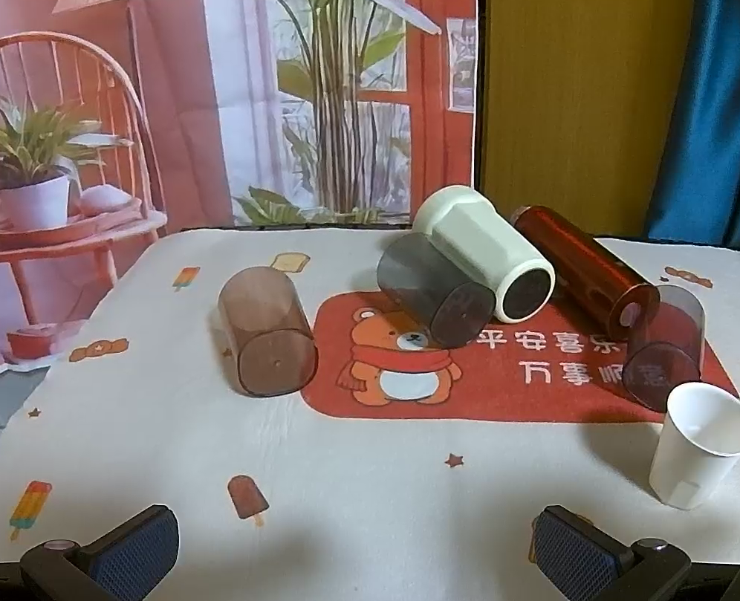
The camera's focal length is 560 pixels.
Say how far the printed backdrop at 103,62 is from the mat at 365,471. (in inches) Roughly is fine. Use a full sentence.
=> The printed backdrop at 103,62 and the mat at 365,471 sit about 27 inches from each other.
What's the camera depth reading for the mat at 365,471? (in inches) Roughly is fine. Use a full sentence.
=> Judging by eye, the mat at 365,471 is 14 inches from the camera.
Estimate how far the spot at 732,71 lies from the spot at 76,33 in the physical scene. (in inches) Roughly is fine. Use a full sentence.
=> The straight-line distance between the spot at 76,33 and the spot at 732,71 is 33 inches.
